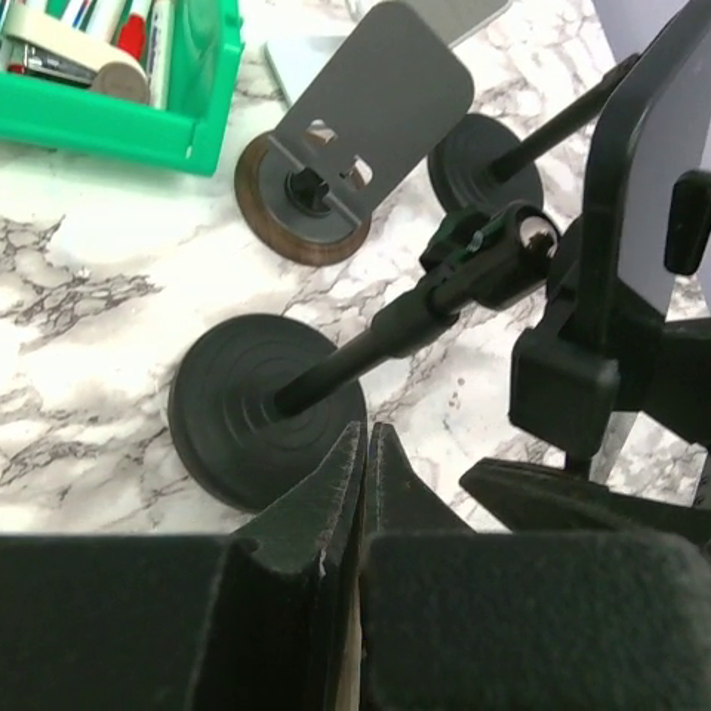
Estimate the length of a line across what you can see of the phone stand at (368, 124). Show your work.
Physical span ~ 14.9 cm
Endpoints: (263, 241), (442, 43)
Apparent span = sqrt((442 - 263)**2 + (241 - 43)**2) = 267 px
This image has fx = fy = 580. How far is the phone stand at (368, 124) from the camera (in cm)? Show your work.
Distance = focal length * physical span / apparent span = 580 * 14.9 / 267 = 32.4 cm
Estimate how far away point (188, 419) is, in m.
0.29
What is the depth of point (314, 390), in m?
0.28
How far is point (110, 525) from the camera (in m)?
0.28
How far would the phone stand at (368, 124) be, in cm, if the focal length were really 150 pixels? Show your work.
Distance = focal length * physical span / apparent span = 150 * 14.9 / 267 = 8.4 cm
